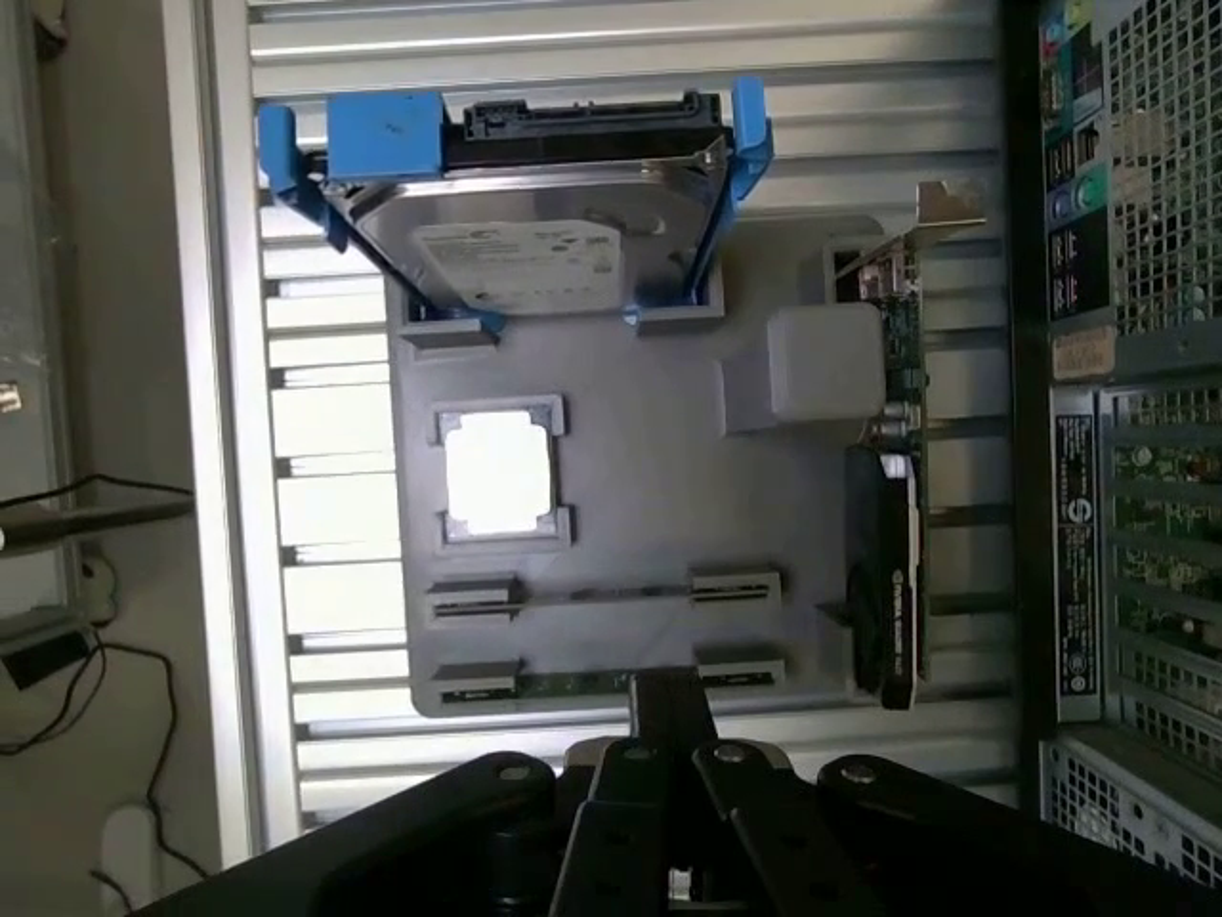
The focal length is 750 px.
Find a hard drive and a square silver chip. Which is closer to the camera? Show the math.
Hard drive: pixel (527, 249), depth ≈ 22.6 cm
Square silver chip: pixel (501, 474), depth ≈ 31.2 cm
Depths: 22.6 < 31.2
Closer: hard drive
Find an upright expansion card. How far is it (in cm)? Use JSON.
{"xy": [886, 574], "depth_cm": 25.6}
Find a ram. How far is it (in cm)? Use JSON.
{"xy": [573, 682], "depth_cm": 32.5}
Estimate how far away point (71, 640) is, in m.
1.183
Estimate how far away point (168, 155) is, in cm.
116.8
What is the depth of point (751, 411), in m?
0.253
